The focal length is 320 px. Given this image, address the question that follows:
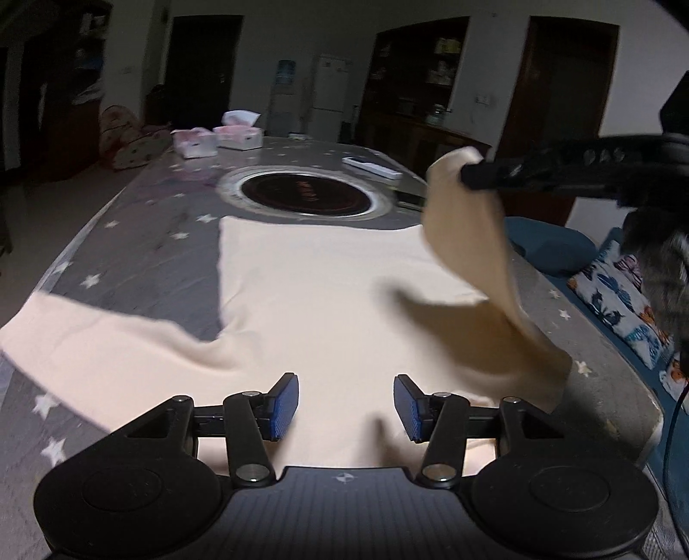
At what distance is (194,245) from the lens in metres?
0.335

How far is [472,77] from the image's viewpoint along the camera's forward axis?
226.8cm

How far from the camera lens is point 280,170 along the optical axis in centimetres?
65.0

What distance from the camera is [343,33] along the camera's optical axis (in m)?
3.556

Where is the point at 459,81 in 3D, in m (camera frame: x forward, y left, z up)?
(2.437, -1.106, 2.171)

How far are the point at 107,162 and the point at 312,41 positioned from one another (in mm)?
3311

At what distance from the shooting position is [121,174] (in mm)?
2387

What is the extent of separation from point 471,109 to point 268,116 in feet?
10.076

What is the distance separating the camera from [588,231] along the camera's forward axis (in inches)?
60.25

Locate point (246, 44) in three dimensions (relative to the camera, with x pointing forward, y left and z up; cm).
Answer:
(333.3, 144.3, 374.9)

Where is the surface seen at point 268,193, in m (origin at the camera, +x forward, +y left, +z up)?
(0.522, 0.135, 0.190)

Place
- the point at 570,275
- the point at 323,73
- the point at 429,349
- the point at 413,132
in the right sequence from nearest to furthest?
the point at 429,349, the point at 570,275, the point at 413,132, the point at 323,73

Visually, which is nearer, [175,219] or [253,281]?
[253,281]

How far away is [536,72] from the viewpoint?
5.507 ft

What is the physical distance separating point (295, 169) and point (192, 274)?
472 millimetres

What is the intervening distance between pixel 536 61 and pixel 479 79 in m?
0.648

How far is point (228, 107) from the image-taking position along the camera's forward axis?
12.709ft

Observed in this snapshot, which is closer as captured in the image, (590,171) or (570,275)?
(590,171)

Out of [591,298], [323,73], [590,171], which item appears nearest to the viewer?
[590,171]

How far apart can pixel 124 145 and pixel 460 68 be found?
3.516 meters

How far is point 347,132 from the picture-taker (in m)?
4.311

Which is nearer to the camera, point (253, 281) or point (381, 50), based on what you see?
point (253, 281)

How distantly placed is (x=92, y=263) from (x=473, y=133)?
117.04 inches
